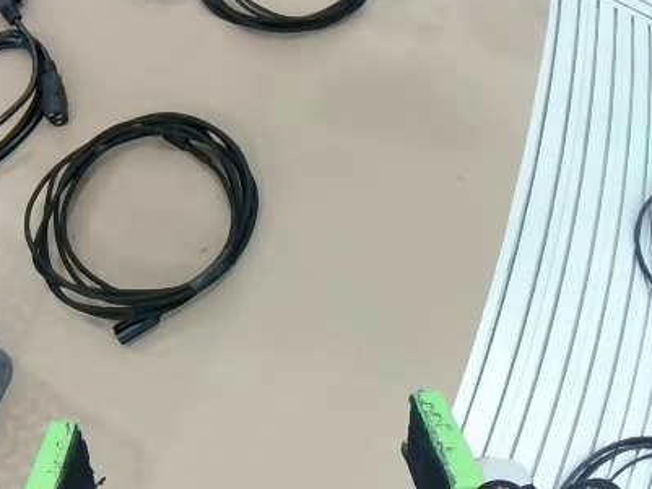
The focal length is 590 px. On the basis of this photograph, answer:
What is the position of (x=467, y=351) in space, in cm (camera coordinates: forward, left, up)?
(41.4, -10.3, -7.7)

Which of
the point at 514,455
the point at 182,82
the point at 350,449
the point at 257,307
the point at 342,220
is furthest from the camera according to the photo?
the point at 514,455

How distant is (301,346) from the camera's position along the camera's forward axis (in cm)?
40.5

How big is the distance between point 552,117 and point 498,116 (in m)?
0.22

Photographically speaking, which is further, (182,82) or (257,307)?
(182,82)

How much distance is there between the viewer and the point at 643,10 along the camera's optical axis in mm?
739

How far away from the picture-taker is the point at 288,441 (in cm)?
38.3

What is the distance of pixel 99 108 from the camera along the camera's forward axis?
456 millimetres

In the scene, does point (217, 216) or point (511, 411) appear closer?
point (217, 216)

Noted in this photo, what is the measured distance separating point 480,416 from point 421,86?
31.4cm

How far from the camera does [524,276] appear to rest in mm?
597

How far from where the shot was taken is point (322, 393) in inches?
15.58

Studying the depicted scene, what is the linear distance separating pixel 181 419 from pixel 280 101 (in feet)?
0.85

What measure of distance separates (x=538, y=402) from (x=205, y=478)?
0.35m

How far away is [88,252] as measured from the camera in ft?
1.36

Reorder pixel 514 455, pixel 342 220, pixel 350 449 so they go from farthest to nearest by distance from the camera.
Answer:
pixel 514 455, pixel 342 220, pixel 350 449

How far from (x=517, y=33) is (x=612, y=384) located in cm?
36.9

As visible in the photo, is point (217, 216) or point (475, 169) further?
point (475, 169)

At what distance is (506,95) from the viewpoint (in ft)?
1.61

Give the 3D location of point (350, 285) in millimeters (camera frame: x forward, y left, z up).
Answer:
(423, -18, -29)

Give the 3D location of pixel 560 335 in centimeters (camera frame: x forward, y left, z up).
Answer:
(58.1, -24.7, -9.4)

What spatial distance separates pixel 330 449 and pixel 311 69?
30.3 cm

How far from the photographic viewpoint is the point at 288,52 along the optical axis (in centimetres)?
48.7
